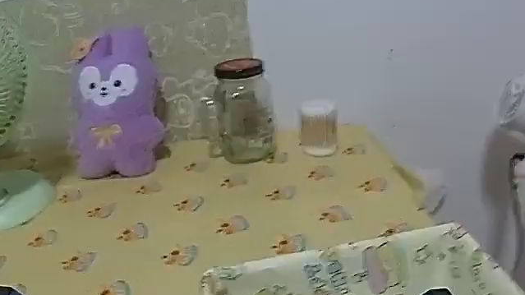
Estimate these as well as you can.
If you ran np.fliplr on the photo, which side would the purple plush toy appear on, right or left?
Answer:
Right
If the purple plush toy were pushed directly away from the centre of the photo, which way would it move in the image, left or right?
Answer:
Left
